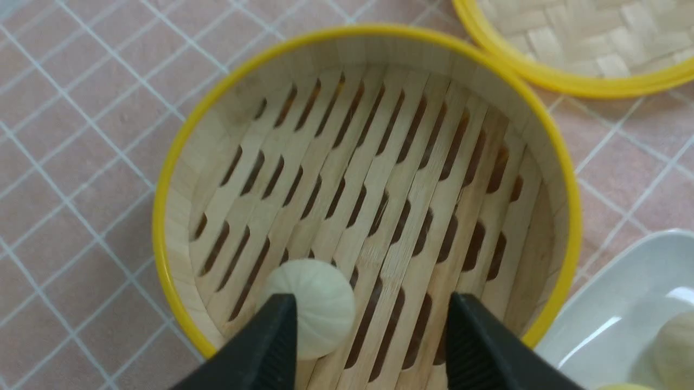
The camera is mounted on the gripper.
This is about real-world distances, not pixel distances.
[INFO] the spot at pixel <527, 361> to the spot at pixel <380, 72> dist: 259 millimeters
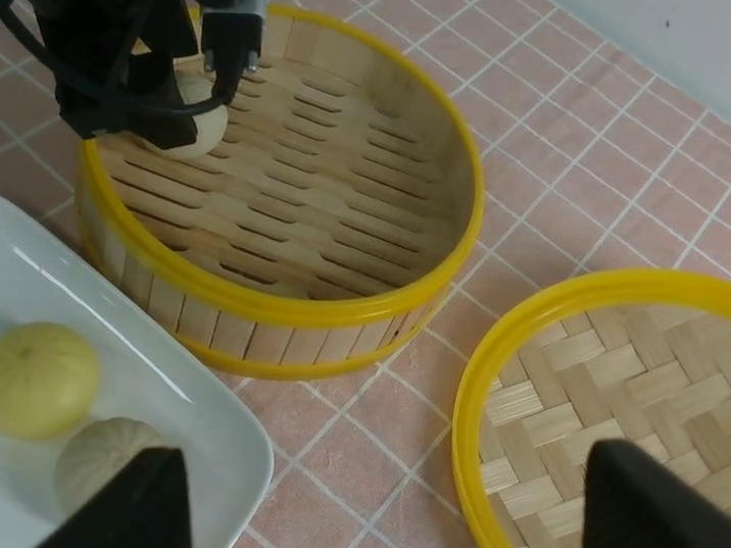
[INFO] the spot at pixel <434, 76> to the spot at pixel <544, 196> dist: 122 millimeters
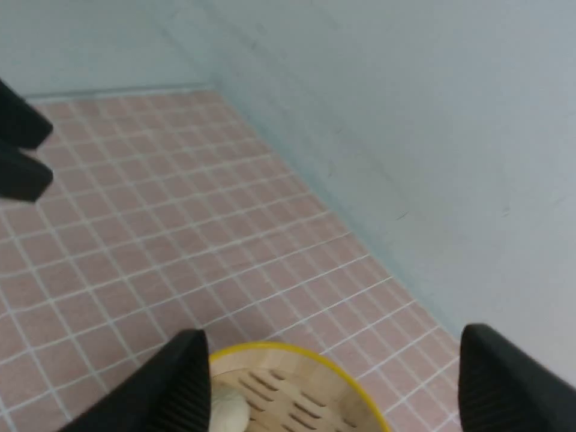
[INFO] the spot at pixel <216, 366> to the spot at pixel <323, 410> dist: 118 millimeters
